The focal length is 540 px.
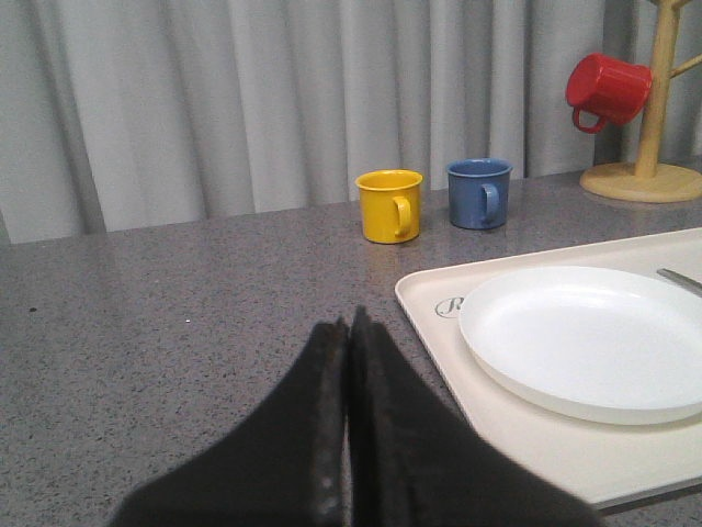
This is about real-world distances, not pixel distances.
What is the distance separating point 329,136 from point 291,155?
2.46 inches

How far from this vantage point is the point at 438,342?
422 millimetres

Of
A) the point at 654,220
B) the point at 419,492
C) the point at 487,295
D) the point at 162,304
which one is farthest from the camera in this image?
the point at 654,220

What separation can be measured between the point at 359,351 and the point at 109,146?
0.694 m

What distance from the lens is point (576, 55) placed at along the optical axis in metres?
0.785

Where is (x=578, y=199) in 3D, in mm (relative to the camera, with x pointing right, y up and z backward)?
(301, 53, -718)

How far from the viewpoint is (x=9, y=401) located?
0.399 m

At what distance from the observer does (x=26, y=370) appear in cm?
43.6

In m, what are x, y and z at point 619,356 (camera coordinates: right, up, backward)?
(0.189, -0.083, -0.384)

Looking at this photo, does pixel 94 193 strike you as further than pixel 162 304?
Yes

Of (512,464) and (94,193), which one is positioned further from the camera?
(94,193)

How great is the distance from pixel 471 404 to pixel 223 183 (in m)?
0.530

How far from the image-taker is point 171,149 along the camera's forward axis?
0.725 metres

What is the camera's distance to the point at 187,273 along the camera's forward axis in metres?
0.592

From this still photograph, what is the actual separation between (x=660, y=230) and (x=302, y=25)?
19.85 inches

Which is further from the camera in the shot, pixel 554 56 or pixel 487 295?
pixel 554 56

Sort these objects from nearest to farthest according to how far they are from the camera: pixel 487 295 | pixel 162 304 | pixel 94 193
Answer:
1. pixel 487 295
2. pixel 162 304
3. pixel 94 193

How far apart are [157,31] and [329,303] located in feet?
1.403

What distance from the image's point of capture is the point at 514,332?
425mm

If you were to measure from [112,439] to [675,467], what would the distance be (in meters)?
0.335

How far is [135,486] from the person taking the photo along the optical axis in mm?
310

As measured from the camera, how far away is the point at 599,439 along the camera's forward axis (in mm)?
315

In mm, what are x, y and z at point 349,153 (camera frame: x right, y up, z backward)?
(-4, 124, -775)
